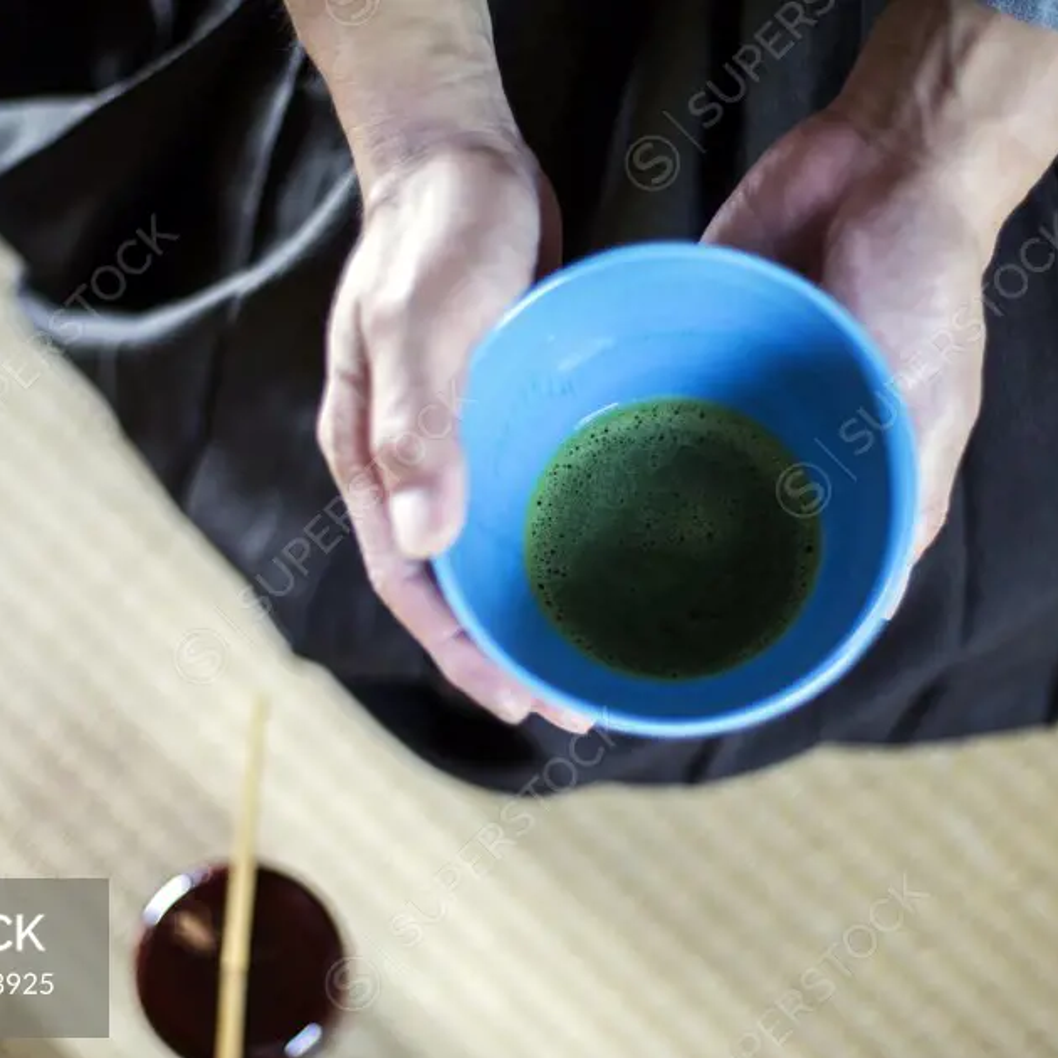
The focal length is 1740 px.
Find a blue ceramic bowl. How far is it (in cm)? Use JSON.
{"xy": [706, 360], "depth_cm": 45.6}
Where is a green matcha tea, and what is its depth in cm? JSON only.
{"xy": [670, 539], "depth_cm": 47.3}
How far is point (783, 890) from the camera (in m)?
0.624
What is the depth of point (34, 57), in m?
0.572
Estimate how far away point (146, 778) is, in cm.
64.1
